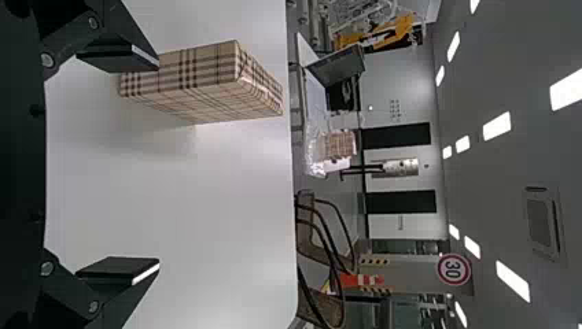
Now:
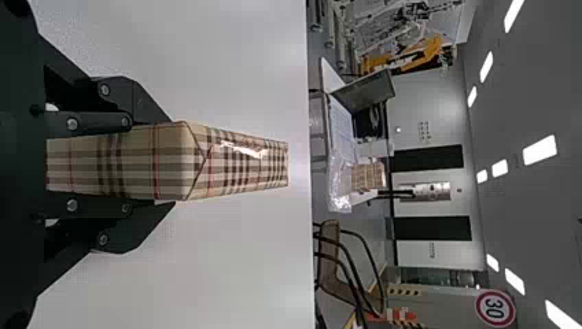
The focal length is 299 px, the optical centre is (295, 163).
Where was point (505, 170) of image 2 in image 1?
[467, 146]
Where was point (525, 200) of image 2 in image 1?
[483, 173]
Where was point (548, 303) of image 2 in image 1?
[498, 263]
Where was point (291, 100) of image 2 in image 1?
[274, 67]
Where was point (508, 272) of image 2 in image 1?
[467, 239]
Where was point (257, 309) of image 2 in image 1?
[253, 228]
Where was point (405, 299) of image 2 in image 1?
[375, 266]
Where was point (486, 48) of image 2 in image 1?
[454, 28]
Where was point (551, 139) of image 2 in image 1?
[506, 115]
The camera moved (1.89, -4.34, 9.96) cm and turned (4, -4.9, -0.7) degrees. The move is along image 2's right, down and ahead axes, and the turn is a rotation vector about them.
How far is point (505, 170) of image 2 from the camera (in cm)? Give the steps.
Match in image 1: (467, 146)
Lens distortion: small
Corrected for the turn = (467, 146) rotated by (-4, 4.9, 0.7) degrees = (503, 169)
Disparity in x = 503 - 505 = -2 px, too small to triangulate
Estimated depth ≈ 616.6 cm
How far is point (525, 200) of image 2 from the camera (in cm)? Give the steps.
Match in image 1: (483, 173)
Lens distortion: small
Corrected for the turn = (483, 173) rotated by (-4, 4.9, 0.7) degrees = (522, 198)
Disparity in x = 522 - 525 = -3 px, too small to triangulate
Estimated depth ≈ 528.2 cm
